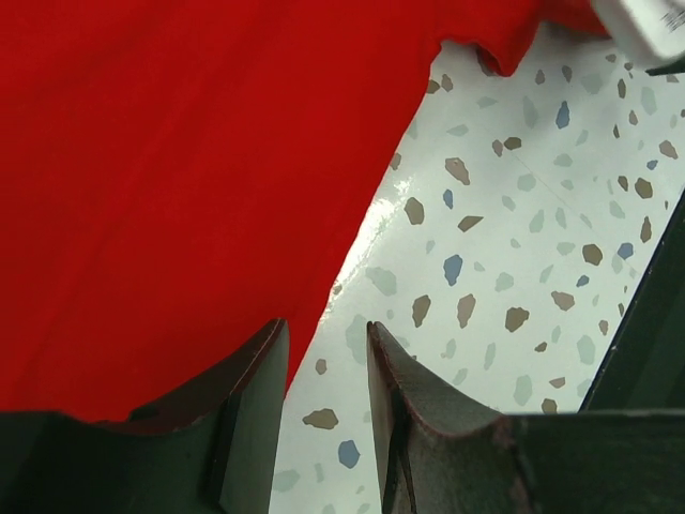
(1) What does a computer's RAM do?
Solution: It temporarily holds the data and programs the computer is currently using.
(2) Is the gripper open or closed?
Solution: It's open.
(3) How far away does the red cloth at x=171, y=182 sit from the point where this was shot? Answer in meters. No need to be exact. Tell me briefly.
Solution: The red cloth at x=171, y=182 sits 0.20 metres from the camera.
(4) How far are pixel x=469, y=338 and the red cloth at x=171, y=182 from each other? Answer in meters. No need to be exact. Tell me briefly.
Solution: Pixel x=469, y=338 and the red cloth at x=171, y=182 sit about 0.19 metres from each other.
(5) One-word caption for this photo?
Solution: Fabric
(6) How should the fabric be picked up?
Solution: Pinch a fold or edge of it gently and lift slowly so it doesn't snag.
